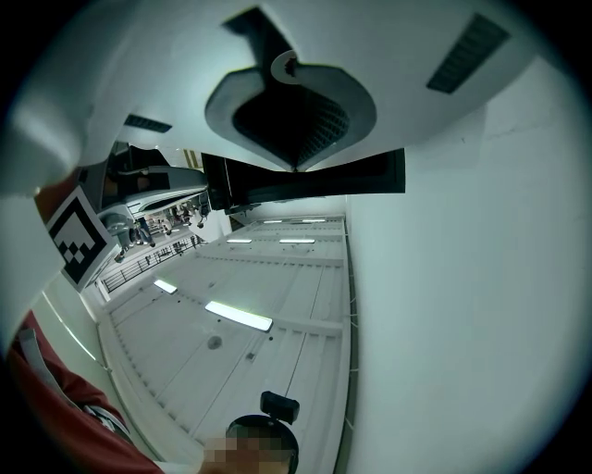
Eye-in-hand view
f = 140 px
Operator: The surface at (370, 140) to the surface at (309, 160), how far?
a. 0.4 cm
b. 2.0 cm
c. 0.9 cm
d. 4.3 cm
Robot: d.
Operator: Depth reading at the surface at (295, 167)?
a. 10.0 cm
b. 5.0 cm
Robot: a.
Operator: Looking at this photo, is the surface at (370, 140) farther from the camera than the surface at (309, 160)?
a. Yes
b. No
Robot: b.
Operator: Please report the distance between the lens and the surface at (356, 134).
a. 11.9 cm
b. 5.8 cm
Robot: b.
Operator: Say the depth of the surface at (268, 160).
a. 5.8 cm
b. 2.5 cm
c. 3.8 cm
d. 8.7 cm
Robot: d.
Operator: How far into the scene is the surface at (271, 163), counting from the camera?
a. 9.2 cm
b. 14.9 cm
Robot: a.
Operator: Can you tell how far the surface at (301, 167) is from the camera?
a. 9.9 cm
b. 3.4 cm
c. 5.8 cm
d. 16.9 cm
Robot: a.
